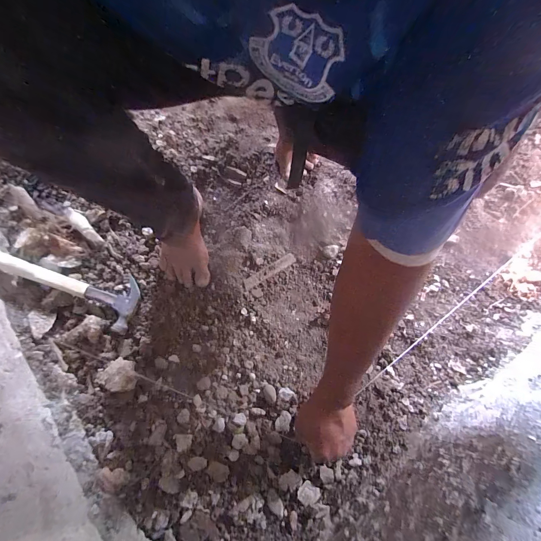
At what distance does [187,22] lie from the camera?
0.244 metres

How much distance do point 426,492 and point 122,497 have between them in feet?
1.454

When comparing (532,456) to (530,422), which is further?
(530,422)

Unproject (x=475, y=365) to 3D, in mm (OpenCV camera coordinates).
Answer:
(376, 174, 540)

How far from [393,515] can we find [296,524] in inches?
6.17

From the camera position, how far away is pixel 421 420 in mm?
509

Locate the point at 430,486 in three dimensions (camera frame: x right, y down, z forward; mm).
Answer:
(206, 278, 380)

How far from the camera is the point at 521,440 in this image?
13.87 inches

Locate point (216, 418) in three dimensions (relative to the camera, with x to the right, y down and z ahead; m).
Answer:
(-0.095, 0.258, 0.516)

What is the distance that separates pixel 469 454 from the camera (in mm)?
387

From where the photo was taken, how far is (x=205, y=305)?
593 mm

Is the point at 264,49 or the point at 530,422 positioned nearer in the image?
the point at 264,49

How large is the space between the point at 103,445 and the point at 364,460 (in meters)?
0.426

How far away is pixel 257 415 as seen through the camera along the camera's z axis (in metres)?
0.522

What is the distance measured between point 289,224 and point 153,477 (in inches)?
20.38

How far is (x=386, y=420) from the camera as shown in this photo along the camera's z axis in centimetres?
51.4

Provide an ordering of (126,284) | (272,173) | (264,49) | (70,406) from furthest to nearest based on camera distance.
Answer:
(272,173), (126,284), (70,406), (264,49)

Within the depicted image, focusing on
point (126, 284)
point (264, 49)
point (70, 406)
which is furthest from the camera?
point (126, 284)

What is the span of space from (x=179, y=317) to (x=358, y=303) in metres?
0.375

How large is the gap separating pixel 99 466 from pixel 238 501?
0.746 ft

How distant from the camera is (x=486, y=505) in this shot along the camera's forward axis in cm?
30.7

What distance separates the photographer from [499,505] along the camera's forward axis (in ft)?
0.981
